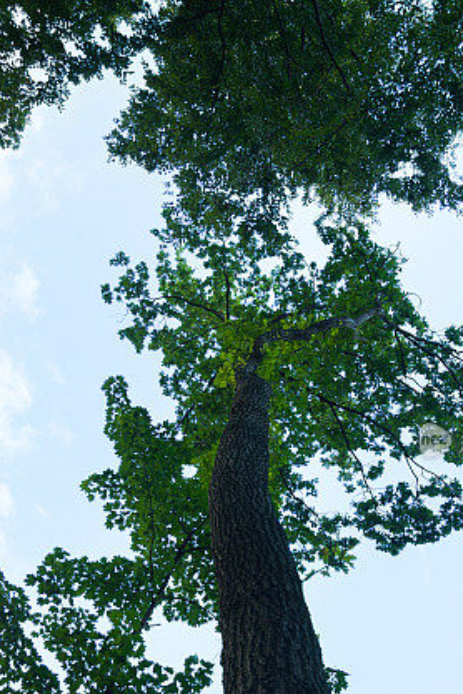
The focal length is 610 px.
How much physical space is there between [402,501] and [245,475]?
506 centimetres

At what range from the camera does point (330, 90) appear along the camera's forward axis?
10507mm

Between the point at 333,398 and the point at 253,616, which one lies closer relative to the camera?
the point at 253,616

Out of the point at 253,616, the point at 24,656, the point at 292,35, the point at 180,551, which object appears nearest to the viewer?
the point at 253,616

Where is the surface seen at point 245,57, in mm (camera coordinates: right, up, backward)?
(242, 4530, -10598)

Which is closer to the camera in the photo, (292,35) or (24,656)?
(24,656)

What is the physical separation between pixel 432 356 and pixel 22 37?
354 inches

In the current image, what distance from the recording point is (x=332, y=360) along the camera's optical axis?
10740 mm

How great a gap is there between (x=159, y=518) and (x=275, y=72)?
742cm

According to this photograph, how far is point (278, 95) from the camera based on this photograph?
10.7 m

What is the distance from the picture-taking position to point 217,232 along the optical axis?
491 inches

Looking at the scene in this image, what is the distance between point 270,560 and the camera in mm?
5220

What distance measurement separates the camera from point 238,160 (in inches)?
470

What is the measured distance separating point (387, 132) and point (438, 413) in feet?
16.6

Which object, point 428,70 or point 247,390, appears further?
point 428,70

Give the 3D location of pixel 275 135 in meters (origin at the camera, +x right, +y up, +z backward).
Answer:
(0.78, 3.53, -11.15)

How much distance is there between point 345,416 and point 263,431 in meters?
3.70

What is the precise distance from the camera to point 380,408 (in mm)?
11287

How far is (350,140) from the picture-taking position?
1058cm

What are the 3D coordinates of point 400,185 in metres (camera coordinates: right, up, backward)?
(3.37, 3.08, -12.65)

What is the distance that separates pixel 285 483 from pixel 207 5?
25.6 ft

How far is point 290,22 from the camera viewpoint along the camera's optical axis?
10.6m

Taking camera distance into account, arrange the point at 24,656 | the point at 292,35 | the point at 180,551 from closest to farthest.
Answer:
the point at 24,656, the point at 180,551, the point at 292,35
